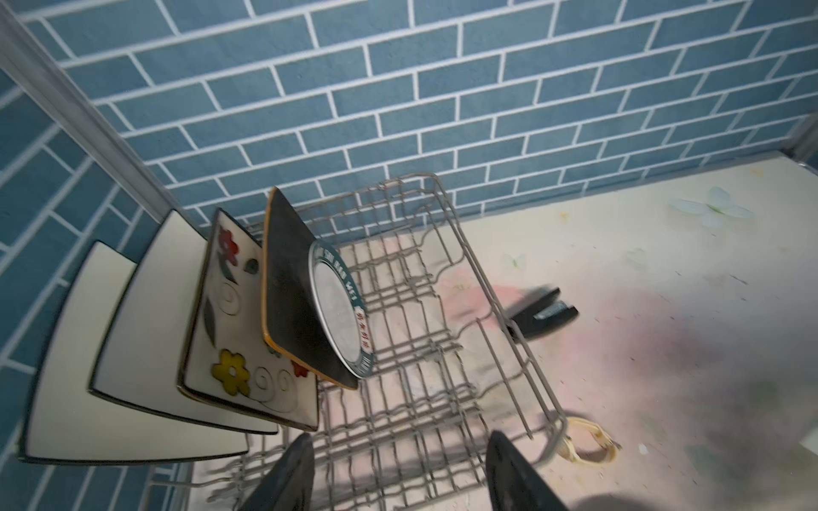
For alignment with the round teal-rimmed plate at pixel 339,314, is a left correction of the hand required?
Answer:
yes
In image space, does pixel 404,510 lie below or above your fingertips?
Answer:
below
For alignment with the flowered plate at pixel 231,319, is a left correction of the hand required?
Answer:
yes
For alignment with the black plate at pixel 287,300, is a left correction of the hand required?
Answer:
yes
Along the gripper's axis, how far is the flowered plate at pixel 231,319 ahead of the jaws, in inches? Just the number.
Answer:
7.3
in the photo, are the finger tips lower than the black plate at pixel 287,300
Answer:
yes
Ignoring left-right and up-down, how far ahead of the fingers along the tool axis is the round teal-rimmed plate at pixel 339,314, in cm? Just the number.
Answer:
25.7
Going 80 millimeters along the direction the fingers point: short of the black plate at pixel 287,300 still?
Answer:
yes
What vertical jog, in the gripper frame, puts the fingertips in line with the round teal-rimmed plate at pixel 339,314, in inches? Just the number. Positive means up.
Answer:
-5.2
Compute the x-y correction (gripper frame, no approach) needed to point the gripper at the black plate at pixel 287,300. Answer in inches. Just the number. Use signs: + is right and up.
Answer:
-4.7, -2.9
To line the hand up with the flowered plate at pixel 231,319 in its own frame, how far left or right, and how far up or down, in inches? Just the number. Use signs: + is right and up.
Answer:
-7.0, -3.5
